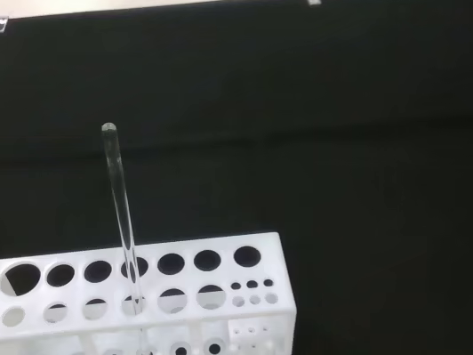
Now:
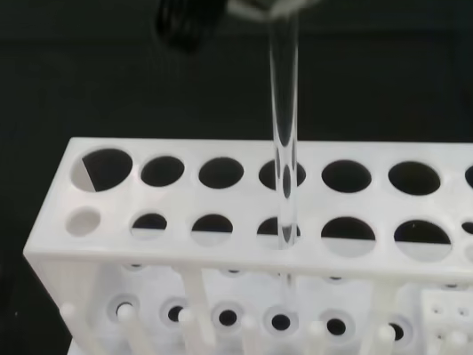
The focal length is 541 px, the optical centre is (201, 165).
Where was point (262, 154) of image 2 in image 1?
[122, 255]
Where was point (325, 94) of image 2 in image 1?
[168, 190]
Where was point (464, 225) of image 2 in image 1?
[232, 285]
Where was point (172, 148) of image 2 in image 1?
[65, 258]
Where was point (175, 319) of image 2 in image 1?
out of view
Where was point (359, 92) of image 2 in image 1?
[190, 186]
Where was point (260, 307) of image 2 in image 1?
[133, 349]
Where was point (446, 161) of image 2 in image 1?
[224, 247]
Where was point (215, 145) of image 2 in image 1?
[92, 253]
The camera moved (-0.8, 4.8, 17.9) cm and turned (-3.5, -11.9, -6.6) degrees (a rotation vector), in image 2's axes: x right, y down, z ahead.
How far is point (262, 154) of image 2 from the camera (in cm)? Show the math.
Same point in image 1: (122, 255)
Lens distortion: small
With the camera's turn undone = (122, 255) rotated by (3.5, 11.9, 6.6) degrees = (227, 217)
Shift in y = 217 - 154 = 63 px
Pixels from centre = 217 - 165 = 52 px
Depth = (focal length · move down - pixels from centre · move ahead) / shift = (541 · 4.8 - 52 · 17.9) / 63 = (2596.8 - 930.8) / 63 = 1666 / 63 = 26.4 cm
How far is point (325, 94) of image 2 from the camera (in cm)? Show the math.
Same point in image 1: (168, 190)
Lens distortion: small
With the camera's turn undone = (168, 190) rotated by (3.5, 11.9, 6.6) degrees = (280, 159)
Shift in y = 159 - 94 = 65 px
Pixels from centre = 159 - 165 = -6 px
Depth = (focal length · move down - pixels from centre · move ahead) / shift = (541 · 4.8 - (-6) · 17.9) / 65 = (2596.8 - (-107.4)) / 65 = 2704.2 / 65 = 41.6 cm
